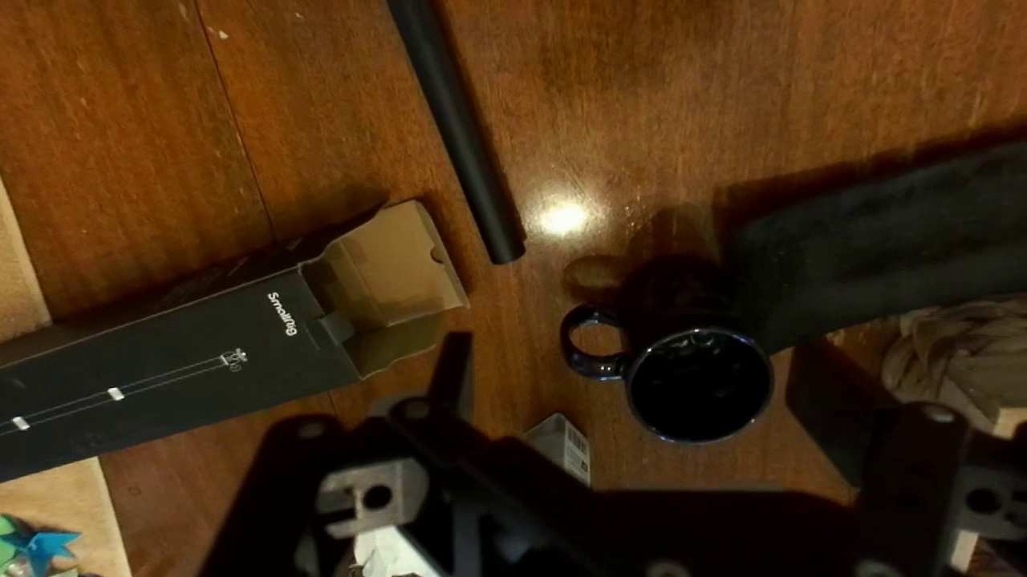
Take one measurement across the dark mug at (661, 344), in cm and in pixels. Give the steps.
Physical size ≈ 11.8 cm
Endpoints: (623, 283), (720, 439)
Apparent size = sqrt((720 - 623)^2 + (439 - 283)^2) = 184 px
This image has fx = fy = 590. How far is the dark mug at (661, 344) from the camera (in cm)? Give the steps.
Depth = focal length * physical size / apparent size = 590 * 11.8 / 184 = 37.8 cm
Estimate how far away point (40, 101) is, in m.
0.383
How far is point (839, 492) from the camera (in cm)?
48.8
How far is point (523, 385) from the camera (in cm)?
46.4
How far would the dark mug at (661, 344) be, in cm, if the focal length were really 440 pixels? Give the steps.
Depth = focal length * physical size / apparent size = 440 * 11.8 / 184 = 28.2 cm
